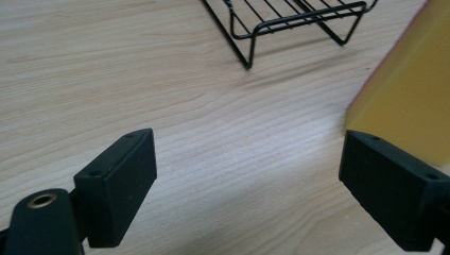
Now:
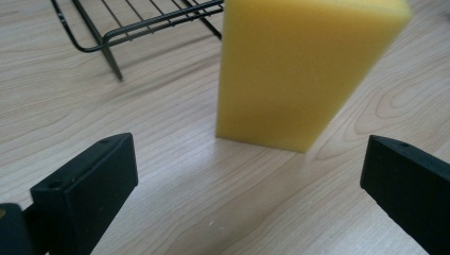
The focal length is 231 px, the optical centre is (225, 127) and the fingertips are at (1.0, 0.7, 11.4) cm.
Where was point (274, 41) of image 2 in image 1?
out of view
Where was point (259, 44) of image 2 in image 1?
out of view
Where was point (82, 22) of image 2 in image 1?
[208, 15]
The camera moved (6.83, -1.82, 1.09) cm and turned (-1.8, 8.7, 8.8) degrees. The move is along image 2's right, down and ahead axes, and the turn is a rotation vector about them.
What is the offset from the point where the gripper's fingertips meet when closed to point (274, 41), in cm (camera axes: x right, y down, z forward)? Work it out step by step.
Same point in image 1: out of view, so can't triangulate
Depth ≈ 9.8 cm
Right of the camera = (x − centre x) × depth / focal length = (274 − 225) × 9.8 / 231 = 2.1 cm
Down from the camera = (y − centre y) × depth / focal length = (41 − 127) × 9.8 / 231 = -3.6 cm
From the fingertips = (right, down, depth) − fingertips = (2.1, -3.6, 9.8) − (1.0, 0.7, 11.4) = (1.1, -4.3, -1.6) cm
Is that point where the fingertips would close? no
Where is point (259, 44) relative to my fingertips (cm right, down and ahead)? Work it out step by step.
Same point in image 1: out of view, so can't triangulate
Depth ≈ 10.0 cm
Right of the camera = (x − centre x) × depth / focal length = (259 − 225) × 10.0 / 231 = 1.5 cm
Down from the camera = (y − centre y) × depth / focal length = (44 − 127) × 10.0 / 231 = -3.6 cm
From the fingertips = (right, down, depth) − fingertips = (1.5, -3.6, 10.0) − (1.0, 0.7, 11.4) = (0.5, -4.3, -1.4) cm
Is that point where the fingertips would close? no
